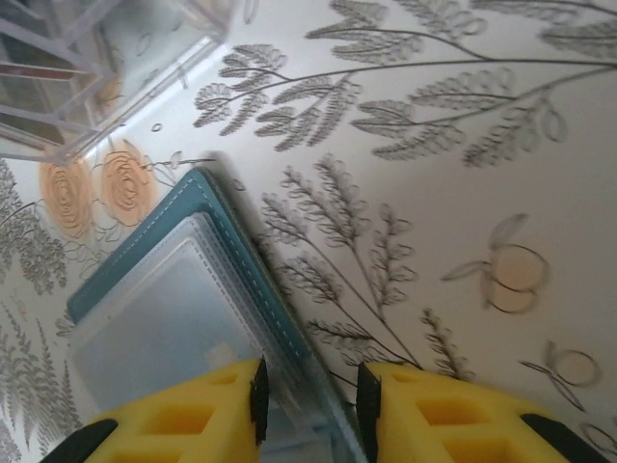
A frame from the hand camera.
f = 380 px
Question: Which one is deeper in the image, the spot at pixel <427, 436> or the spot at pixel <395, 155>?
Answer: the spot at pixel <395, 155>

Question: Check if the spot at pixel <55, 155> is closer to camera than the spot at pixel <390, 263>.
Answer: no

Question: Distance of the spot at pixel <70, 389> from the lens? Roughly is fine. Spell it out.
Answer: nineteen centimetres

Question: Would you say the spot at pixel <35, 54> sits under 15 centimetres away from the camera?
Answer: yes

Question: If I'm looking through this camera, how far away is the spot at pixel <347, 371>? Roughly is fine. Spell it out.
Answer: nine centimetres

